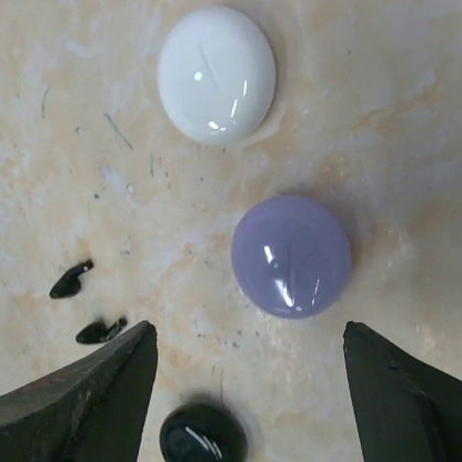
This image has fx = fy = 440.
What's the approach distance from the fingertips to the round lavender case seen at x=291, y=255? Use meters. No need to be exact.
About 0.03 meters along the axis.

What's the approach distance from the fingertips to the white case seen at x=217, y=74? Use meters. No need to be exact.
About 0.08 meters along the axis.

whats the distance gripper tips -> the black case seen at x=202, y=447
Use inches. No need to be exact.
I'd put it at 4 inches.

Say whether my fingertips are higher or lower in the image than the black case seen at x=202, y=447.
The fingertips are higher in the image.

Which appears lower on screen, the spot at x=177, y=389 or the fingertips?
The spot at x=177, y=389 is lower in the camera image.

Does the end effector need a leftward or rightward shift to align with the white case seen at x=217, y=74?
For the white case seen at x=217, y=74, it's left.

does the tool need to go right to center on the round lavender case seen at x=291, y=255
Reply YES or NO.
YES

